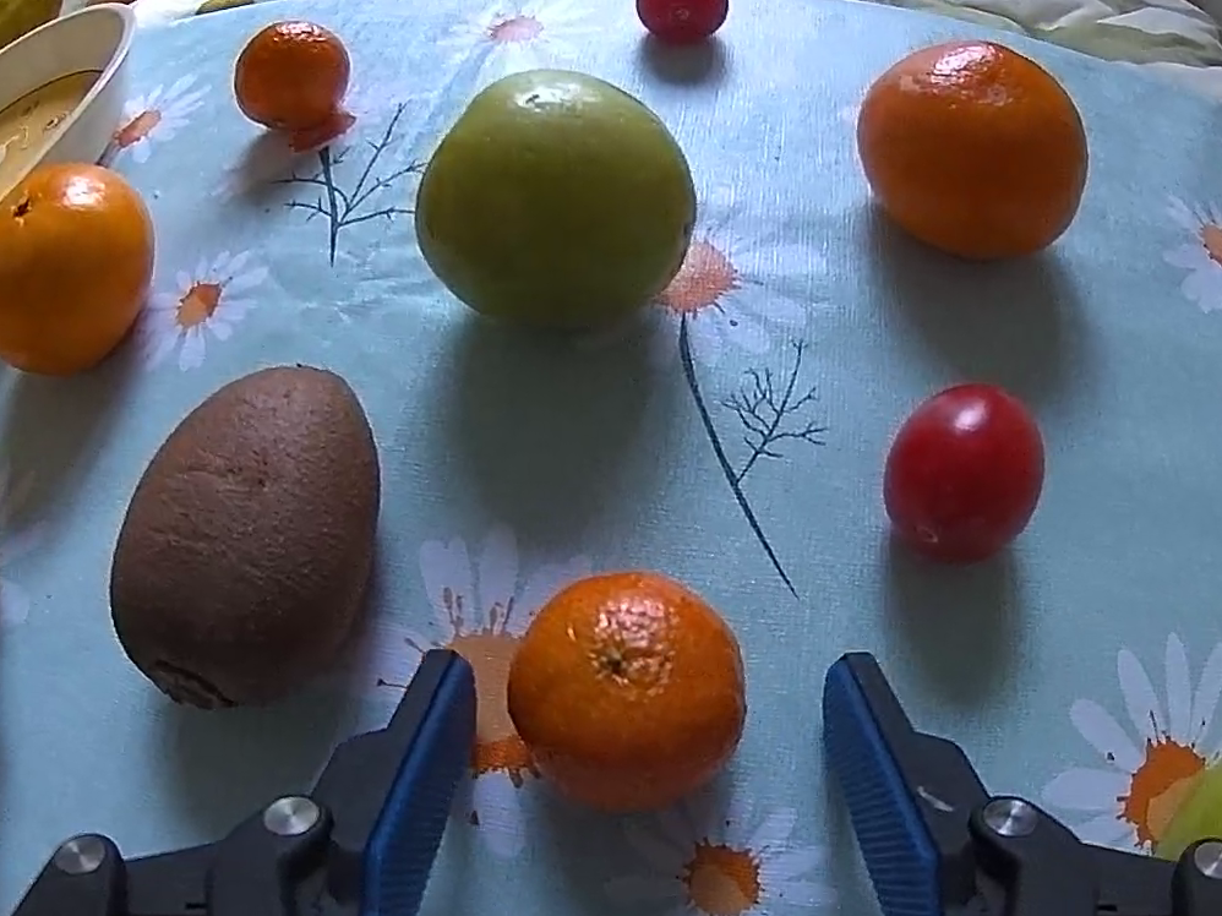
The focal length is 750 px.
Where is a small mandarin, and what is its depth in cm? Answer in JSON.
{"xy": [627, 687], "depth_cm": 10.0}
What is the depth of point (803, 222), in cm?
17.8
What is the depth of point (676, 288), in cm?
16.9
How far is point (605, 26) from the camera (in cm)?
22.5
